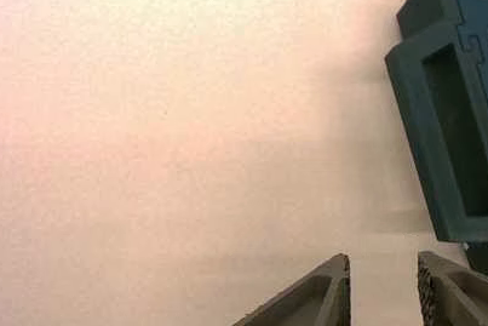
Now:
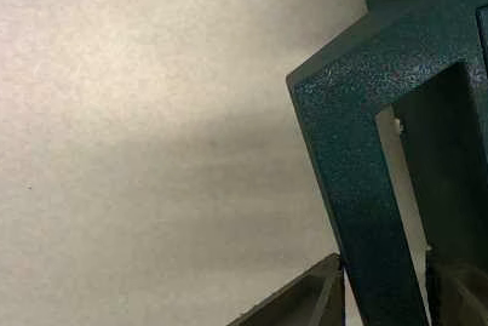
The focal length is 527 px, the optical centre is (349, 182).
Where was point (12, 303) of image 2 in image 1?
[221, 205]
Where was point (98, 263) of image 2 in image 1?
[268, 185]
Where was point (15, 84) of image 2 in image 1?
[242, 90]
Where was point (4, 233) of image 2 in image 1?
[224, 164]
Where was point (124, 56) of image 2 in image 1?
[293, 79]
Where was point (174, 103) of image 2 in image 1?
[315, 103]
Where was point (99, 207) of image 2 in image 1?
[273, 154]
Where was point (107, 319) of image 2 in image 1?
[268, 220]
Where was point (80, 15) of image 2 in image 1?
[276, 60]
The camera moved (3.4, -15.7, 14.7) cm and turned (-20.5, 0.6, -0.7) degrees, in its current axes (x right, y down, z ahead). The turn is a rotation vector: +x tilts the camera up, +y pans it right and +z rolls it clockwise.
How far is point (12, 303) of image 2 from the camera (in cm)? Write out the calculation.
Match in image 1: (221, 205)
Lens distortion: small
Without the rotation = (221, 205) rotated by (20.5, -0.6, 0.7) degrees = (209, 9)
Disparity in y = 9 - 303 = -294 px
Pixels from centre = 9 - 182 = -173 px
Depth = (focal length * move down - pixels from centre * move ahead) / disparity = (527 * (-15.7) - (-173) * 14.7) / (-294) = (-8273.9 - (-2543.1)) / (-294) = -5730.8 / (-294) = 19.5 cm
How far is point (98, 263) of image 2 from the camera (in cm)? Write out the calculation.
Match in image 1: (268, 185)
Lens distortion: small
Without the rotation = (268, 185) rotated by (20.5, -0.6, 0.7) degrees = (258, -13)
Disparity in y = -13 - 263 = -276 px
Pixels from centre = -13 - 182 = -195 px
Depth = (focal length * move down - pixels from centre * move ahead) / disparity = (527 * (-15.7) - (-195) * 14.7) / (-276) = (-8273.9 - (-2866.5)) / (-276) = -5407.4 / (-276) = 19.6 cm
